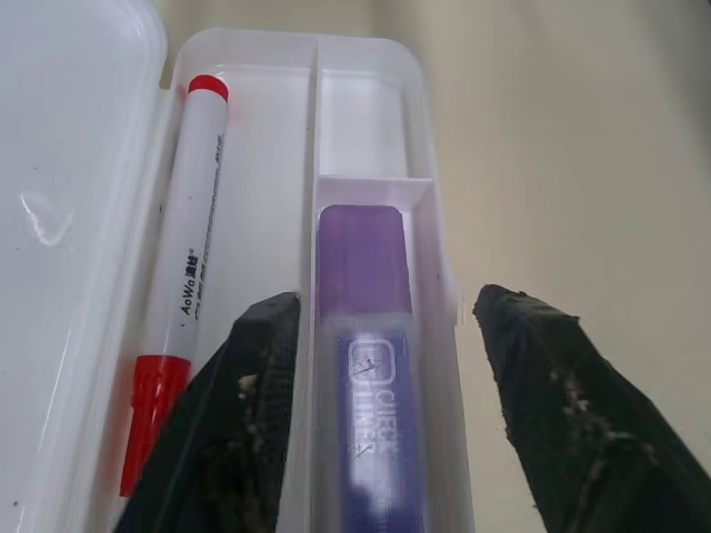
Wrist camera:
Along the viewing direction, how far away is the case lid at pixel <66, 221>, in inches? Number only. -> 4.6
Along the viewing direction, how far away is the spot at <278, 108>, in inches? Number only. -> 6.2
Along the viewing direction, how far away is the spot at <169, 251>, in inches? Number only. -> 4.8
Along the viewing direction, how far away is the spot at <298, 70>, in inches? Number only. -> 6.5
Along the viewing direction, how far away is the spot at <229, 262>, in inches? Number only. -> 5.2
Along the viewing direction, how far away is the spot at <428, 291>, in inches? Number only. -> 5.1
